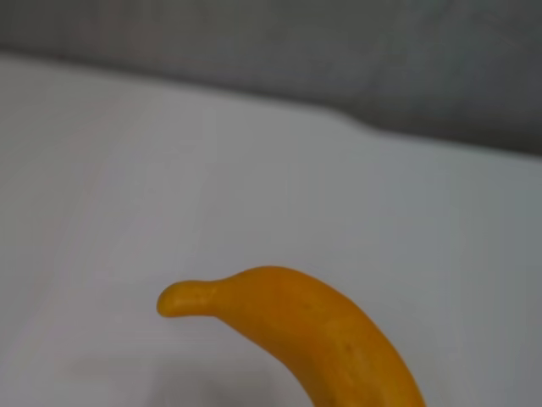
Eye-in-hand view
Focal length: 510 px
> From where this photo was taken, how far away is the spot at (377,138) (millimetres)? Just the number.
510
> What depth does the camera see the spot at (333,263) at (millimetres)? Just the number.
381
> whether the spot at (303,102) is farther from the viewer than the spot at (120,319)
yep
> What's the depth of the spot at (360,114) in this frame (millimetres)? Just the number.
519
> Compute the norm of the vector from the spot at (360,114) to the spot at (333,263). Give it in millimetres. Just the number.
198
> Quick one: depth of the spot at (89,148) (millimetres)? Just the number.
443
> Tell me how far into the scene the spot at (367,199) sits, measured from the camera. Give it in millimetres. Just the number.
440
